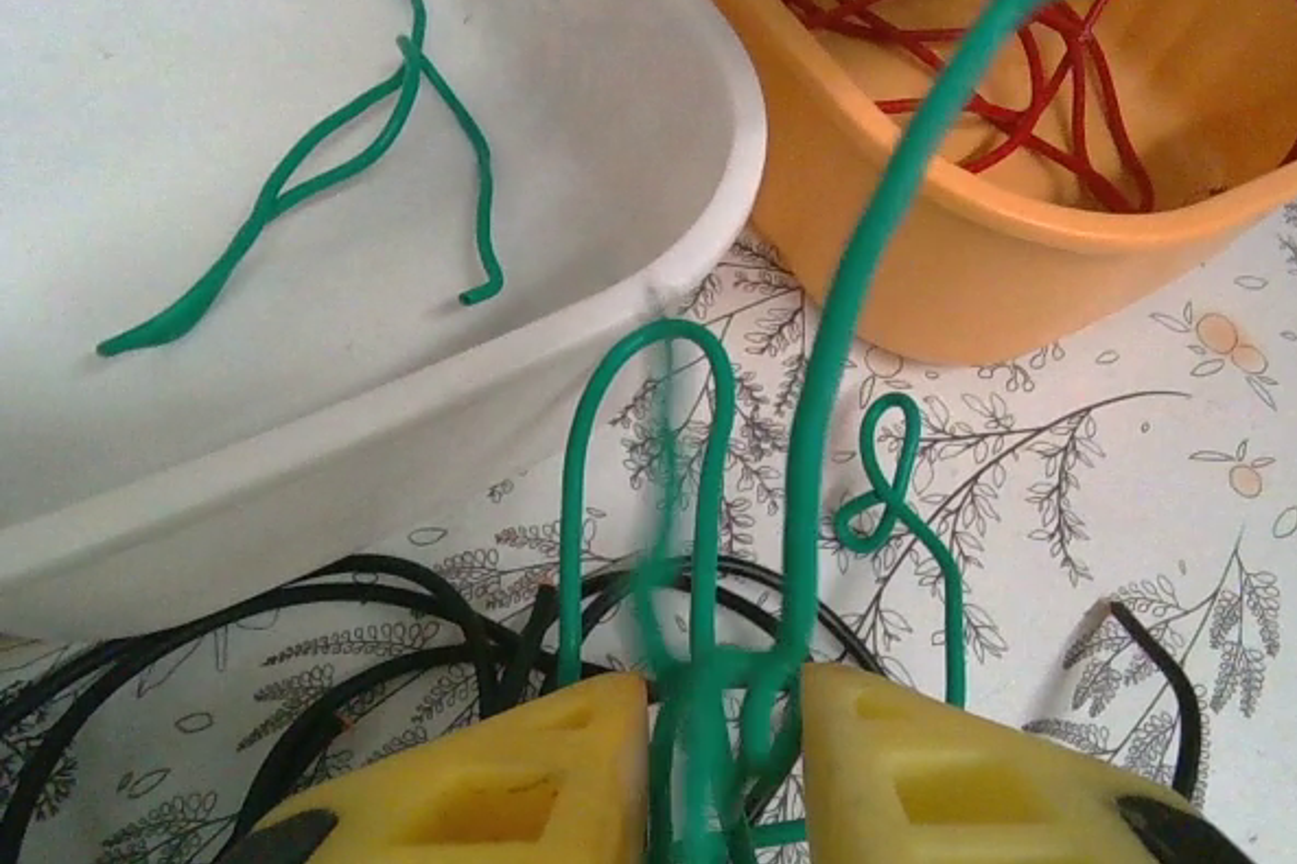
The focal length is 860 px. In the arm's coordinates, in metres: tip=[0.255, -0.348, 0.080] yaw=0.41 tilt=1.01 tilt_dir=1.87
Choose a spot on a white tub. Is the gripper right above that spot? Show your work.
White tub: at (438, 445)
Where the gripper would land: (661, 789)
Error right in the picture ~ -0.039 m
Error up in the picture ~ 0.039 m
Picture right, in the arm's axes = (cos(yaw), sin(yaw)) = (cos(0.41), sin(0.41)) = (0.917, 0.399)
Picture up, in the arm's axes = (-sin(yaw), cos(yaw)) = (-0.399, 0.917)
Move = error right * picture right + error up * picture up = -0.039 * (0.917, 0.399) + 0.039 * (-0.399, 0.917) = (-0.051, 0.020) m
Goal = tip + move = (0.255, -0.348) + (-0.051, 0.020) = (0.204, -0.328) m
Distance to move = sqrt((-0.051)**2 + 0.020**2) = 0.055 m
Lined up (within 0.02 m)? 0.055 >= 0.02, so no
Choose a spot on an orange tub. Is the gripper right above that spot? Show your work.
Orange tub: at (1050, 270)
Where the gripper would land: (661, 789)
Error right in the picture ~ 0.060 m
Error up in the picture ~ 0.078 m
Picture right, in the arm's axes = (cos(yaw), sin(yaw)) = (cos(0.41), sin(0.41)) = (0.917, 0.399)
Picture up, in the arm's axes = (-sin(yaw), cos(yaw)) = (-0.399, 0.917)
Move = error right * picture right + error up * picture up = 0.060 * (0.917, 0.399) + 0.078 * (-0.399, 0.917) = (0.024, 0.095) m
Goal = tip + move = (0.255, -0.348) + (0.024, 0.095) = (0.279, -0.253) m
Distance to move = sqrt(0.024**2 + 0.095**2) = 0.098 m
Lined up (within 0.02 m)? 0.098 >= 0.02, so no
